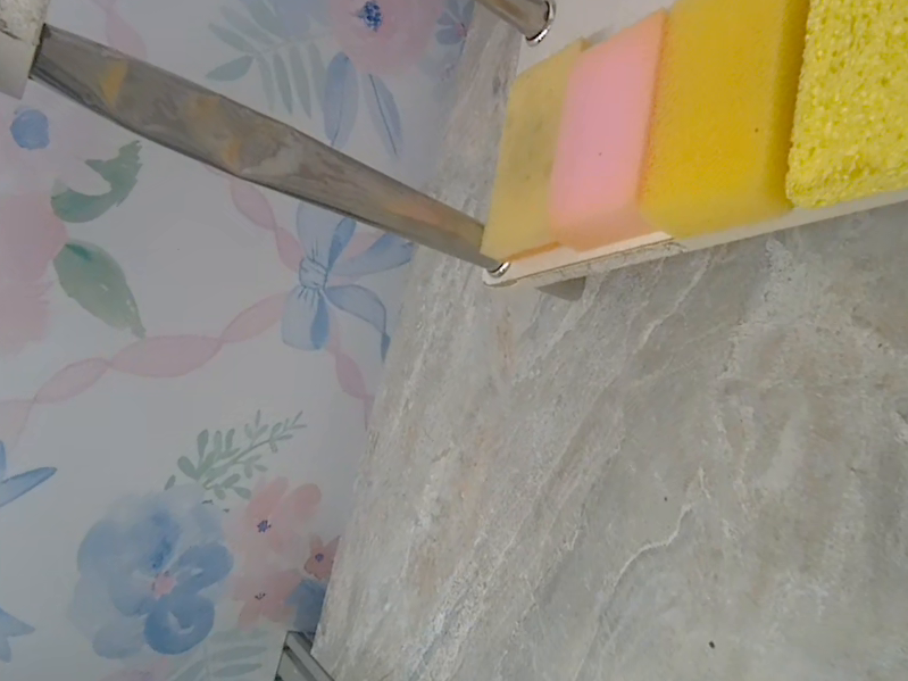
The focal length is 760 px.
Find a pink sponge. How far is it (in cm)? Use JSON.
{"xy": [617, 69], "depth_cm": 40.0}
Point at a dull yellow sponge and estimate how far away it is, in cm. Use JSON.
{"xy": [518, 226], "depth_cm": 45.5}
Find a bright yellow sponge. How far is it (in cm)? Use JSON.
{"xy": [731, 65], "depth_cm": 33.8}
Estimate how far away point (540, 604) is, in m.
0.496
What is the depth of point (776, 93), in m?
0.317
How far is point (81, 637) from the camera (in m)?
0.674
